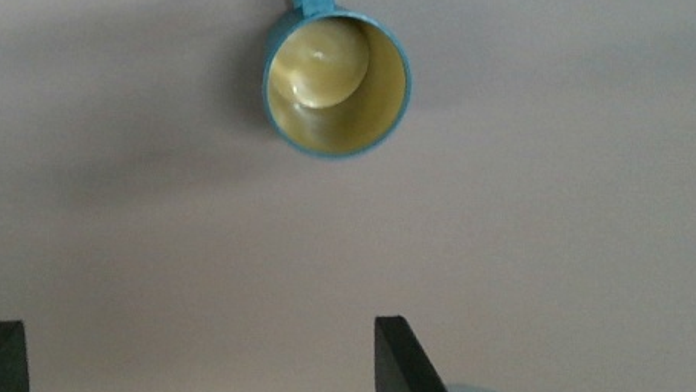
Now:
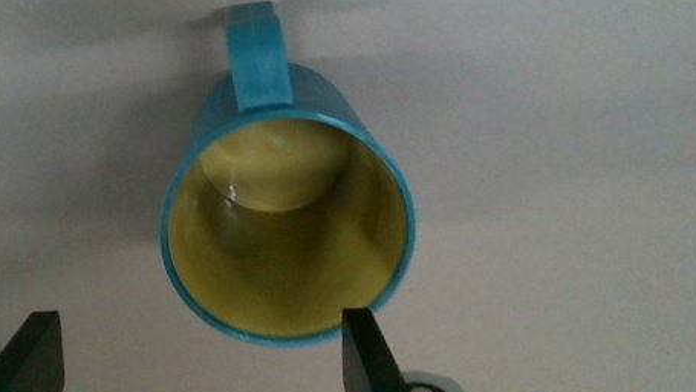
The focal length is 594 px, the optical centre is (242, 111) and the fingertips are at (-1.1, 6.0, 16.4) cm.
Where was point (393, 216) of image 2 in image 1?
[401, 80]
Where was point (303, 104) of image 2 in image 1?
[342, 14]
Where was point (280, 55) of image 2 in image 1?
out of view
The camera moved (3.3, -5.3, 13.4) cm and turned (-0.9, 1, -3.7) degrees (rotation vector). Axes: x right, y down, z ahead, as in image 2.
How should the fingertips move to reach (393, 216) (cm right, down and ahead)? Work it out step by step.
Same point in image 1: (401, 80)
Lens distortion: small
Without the rotation = (401, 80) rotated by (0.9, -1, 3.7) degrees = (392, 81)
Parallax in y = 81 − 216 = -135 px
Pixels from centre = 81 − 111 = -30 px
Depth = (focal length × move down − pixels from centre × move ahead) ÷ parallax = (594 × (-5.3) − (-30) × 13.4) ÷ (-135) = (-3148.2 − (-402)) ÷ (-135) = -2746.2 ÷ (-135) = 20.3 cm
Right of the camera = (x − centre x) × depth ÷ focal length = (393 − 242) × 20.3 ÷ 594 = 5.2 cm
Down from the camera = (y − centre y) × depth ÷ focal length = (216 − 111) × 20.3 ÷ 594 = 3.6 cm
Offset = (right, down, depth) − fingertips = (5.2, 3.6, 20.3) − (-1.1, 6.0, 16.4) = (6.3, -2.4, 3.9) cm
Would the fingertips close on that exact spot? no
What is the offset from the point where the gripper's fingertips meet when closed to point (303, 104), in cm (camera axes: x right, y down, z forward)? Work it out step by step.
Same point in image 1: (342, 14)
Lens distortion: small
Without the rotation = (342, 14) rotated by (0.9, -1, 3.7) degrees = (338, 11)
Parallax in y = 11 − 104 = -93 px
Pixels from centre = 11 − 111 = -100 px
Depth = (focal length × move down − pixels from centre × move ahead) ÷ parallax = (594 × (-5.3) − (-100) × 13.4) ÷ (-93) = (-3148.2 − (-1340)) ÷ (-93) = -1808.2 ÷ (-93) = 19.4 cm
Right of the camera = (x − centre x) × depth ÷ focal length = (303 − 242) × 19.4 ÷ 594 = 2.0 cm
Down from the camera = (y − centre y) × depth ÷ focal length = (104 − 111) × 19.4 ÷ 594 = -0.2 cm
Offset = (right, down, depth) − fingertips = (2.0, -0.2, 19.4) − (-1.1, 6.0, 16.4) = (3.1, -6.2, 3.0) cm
Would the fingertips close on that exact spot? no
